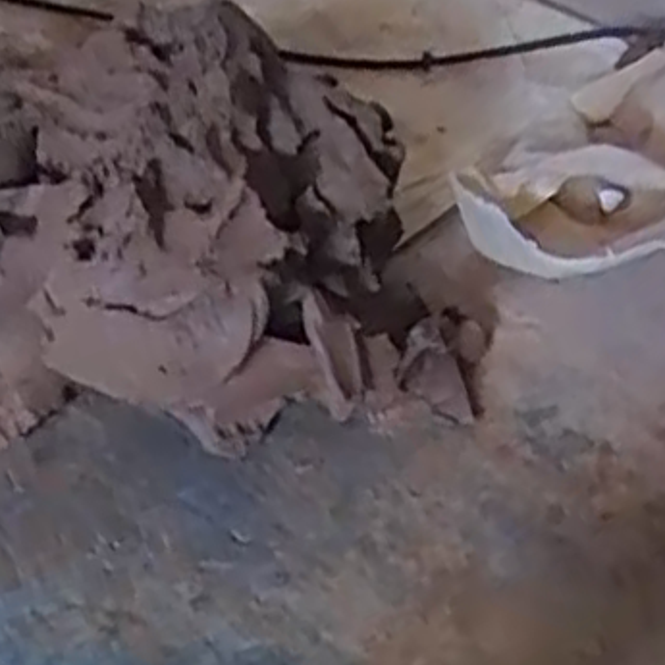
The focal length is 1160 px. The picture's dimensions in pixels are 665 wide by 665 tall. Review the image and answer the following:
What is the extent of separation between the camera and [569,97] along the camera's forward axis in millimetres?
884

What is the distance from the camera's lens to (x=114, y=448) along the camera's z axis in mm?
640

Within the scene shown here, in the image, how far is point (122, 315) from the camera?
56.8 centimetres

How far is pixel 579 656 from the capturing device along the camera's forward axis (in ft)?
1.88

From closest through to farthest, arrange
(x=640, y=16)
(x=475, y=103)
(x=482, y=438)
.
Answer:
(x=482, y=438), (x=475, y=103), (x=640, y=16)

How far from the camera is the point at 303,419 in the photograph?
2.150 ft

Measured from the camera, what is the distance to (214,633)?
56.2cm

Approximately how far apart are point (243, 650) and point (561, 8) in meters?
0.65

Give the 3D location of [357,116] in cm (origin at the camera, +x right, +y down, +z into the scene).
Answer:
(1.3, -11.8, 64.5)

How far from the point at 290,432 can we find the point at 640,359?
8.86 inches

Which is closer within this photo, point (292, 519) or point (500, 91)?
point (292, 519)

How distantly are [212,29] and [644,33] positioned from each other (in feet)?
1.48

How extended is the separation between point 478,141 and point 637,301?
174 mm

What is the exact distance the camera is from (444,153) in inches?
33.21

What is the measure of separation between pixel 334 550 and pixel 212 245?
170 mm

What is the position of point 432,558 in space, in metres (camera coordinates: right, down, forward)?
(0.052, 0.118, 0.608)

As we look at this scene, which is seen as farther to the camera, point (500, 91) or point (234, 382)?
point (500, 91)

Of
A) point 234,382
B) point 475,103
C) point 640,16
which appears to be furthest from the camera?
point 640,16

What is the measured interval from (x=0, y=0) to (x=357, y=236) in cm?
51.9

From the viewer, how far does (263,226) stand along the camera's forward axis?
57.8 cm

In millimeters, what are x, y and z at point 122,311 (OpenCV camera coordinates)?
(-104, -11, 567)

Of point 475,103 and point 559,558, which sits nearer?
point 559,558

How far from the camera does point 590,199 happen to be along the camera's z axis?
0.83 m
